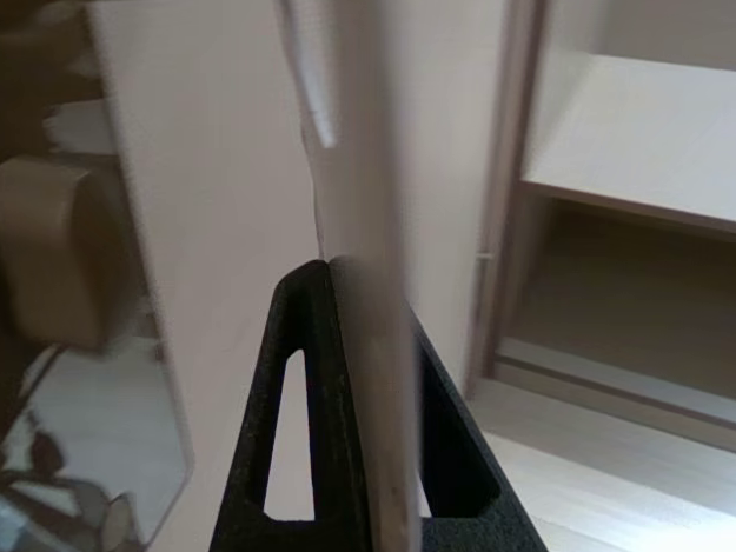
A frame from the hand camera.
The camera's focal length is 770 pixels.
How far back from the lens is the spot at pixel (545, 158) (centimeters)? around 123.4 centimeters
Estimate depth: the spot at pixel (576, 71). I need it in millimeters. around 1369 millimeters
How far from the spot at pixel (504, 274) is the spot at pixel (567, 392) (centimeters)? around 25.9 centimeters
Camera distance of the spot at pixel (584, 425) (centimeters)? around 133.0 centimeters
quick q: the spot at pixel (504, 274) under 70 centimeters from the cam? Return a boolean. false
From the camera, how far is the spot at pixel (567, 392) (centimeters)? around 136.1 centimeters
